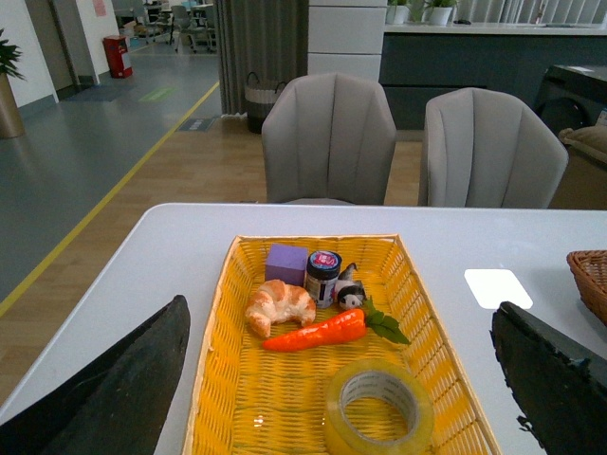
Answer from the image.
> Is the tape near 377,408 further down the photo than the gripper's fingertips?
yes
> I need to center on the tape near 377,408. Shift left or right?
right
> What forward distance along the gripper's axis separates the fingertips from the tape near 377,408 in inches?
7.9 inches
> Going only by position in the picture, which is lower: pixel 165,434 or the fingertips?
pixel 165,434
